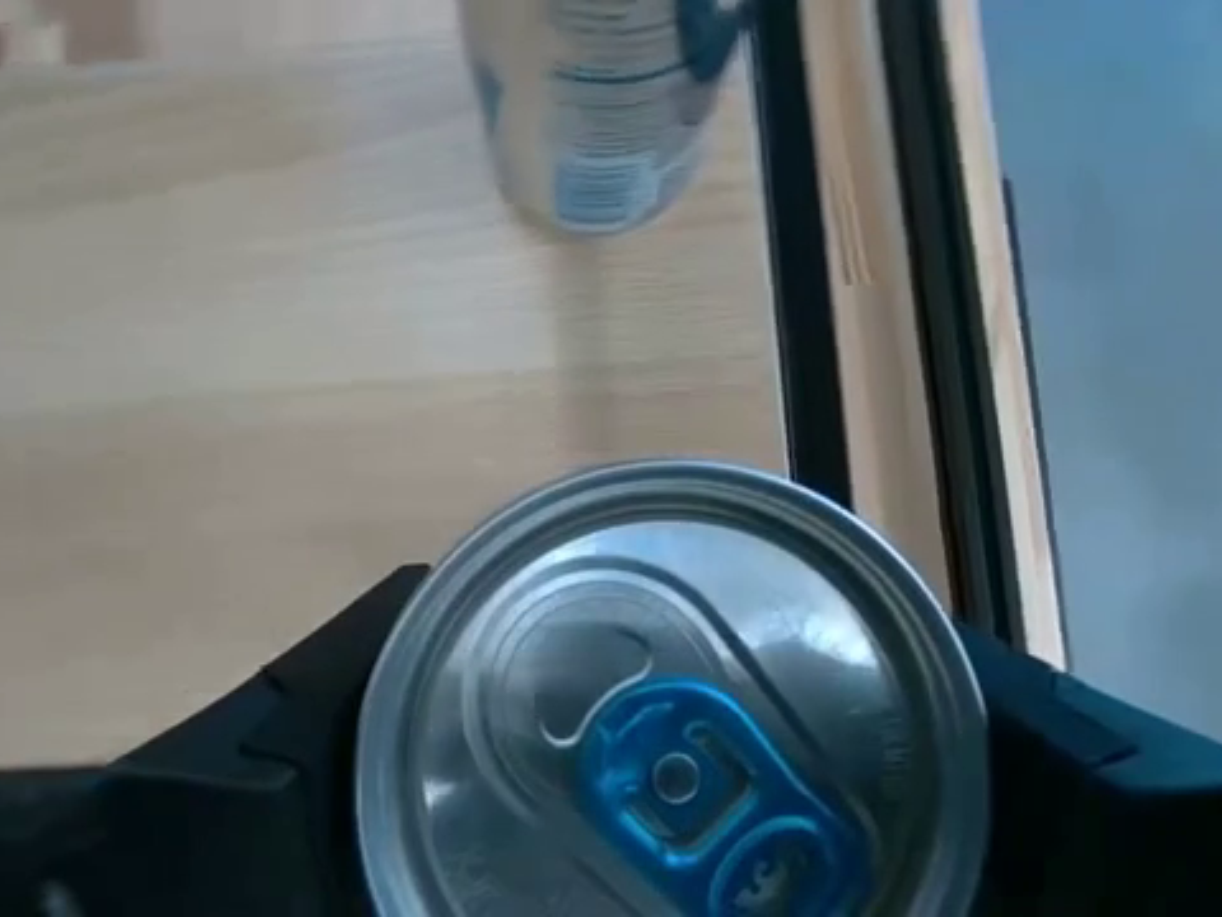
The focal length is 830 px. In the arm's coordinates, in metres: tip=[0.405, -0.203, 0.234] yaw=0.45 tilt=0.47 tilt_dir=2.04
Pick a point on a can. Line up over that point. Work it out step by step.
Can: at (670, 729)
Where the gripper would land: (650, 597)
Offset right in the picture ≈ -0.001 m
Offset up in the picture ≈ -0.009 m
Picture right, in the arm's axes = (cos(yaw), sin(yaw)) = (cos(0.45), sin(0.45)) = (0.900, 0.435)
Picture up, in the arm's axes = (-sin(yaw), cos(yaw)) = (-0.435, 0.900)
Move = offset right × picture right + offset up × picture up = -0.001 × (0.900, 0.435) + (-0.009) × (-0.435, 0.900) = (0.003, -0.009) m
Target = tip + move = (0.405, -0.203) + (0.003, -0.009) = (0.408, -0.212) m
Length of the move = √(0.003² + (-0.009)²) = 0.009 m
Lined up before the move (within 0.02 m)? 0.009 < 0.02, so yes
